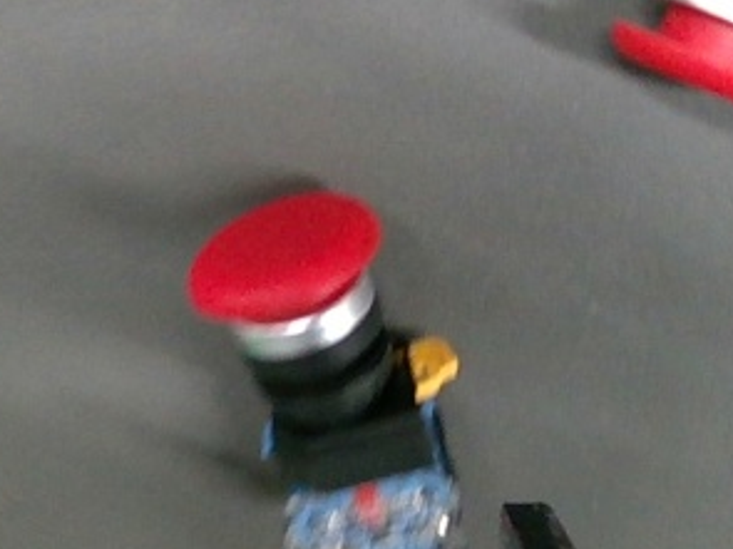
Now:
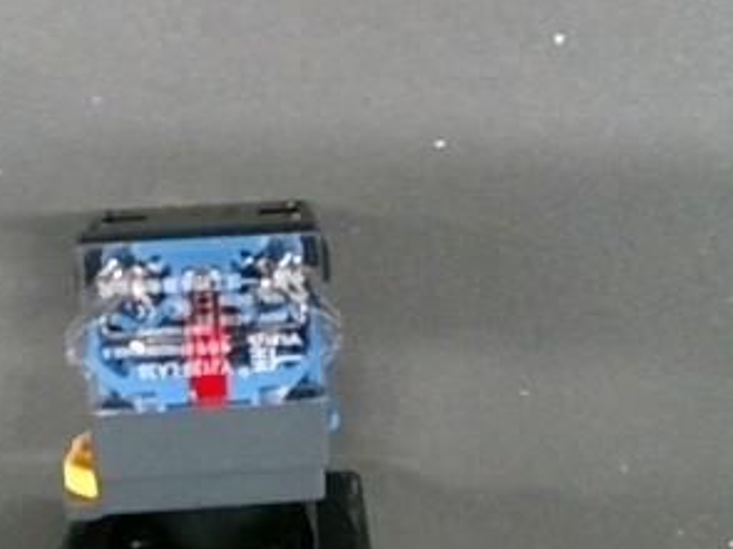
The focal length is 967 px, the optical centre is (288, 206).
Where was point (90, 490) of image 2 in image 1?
out of view
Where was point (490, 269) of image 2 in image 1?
out of view
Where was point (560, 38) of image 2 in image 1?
out of view
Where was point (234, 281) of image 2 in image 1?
out of view
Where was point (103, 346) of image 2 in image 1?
out of view
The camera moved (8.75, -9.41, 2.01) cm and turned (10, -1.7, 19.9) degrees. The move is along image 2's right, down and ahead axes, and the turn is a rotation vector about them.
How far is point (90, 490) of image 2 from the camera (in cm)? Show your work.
In image 1: out of view, so can't triangulate
Estimated depth ≈ 13.6 cm
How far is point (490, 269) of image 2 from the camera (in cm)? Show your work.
In image 1: out of view, so can't triangulate
Estimated depth ≈ 16.0 cm
